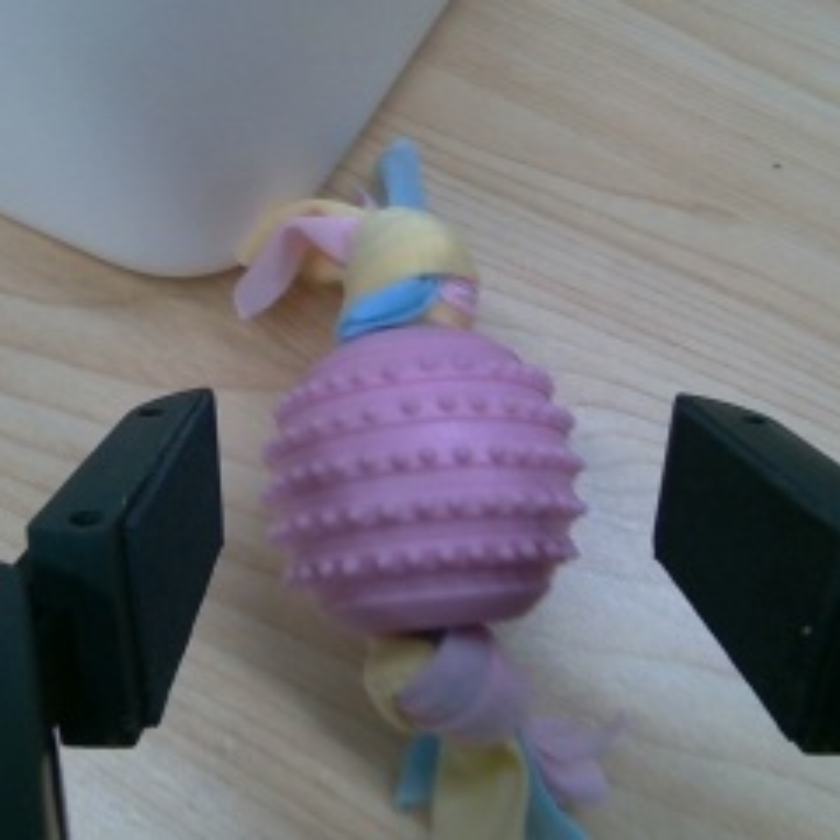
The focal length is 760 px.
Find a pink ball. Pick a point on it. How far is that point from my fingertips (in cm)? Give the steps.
Where the fingertips would meet: at (436, 464), depth ~ 11.2 cm
Pink ball: at (425, 505), depth ~ 11.0 cm
Ahead = object depth - fingertip depth = 11.0 - 11.2 = -0.2 cm
Right of the fingertips ~ -0.2 cm
Down from the fingertips ~ 0.6 cm
Distance = sqrt(ahead**2 + right**2 + down**2) = sqrt((-0.2)**2 + (-0.2)**2 + 0.6**2) = 0.7 cm
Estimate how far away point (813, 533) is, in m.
0.074
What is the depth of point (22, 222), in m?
0.172
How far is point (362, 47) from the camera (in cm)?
16.4
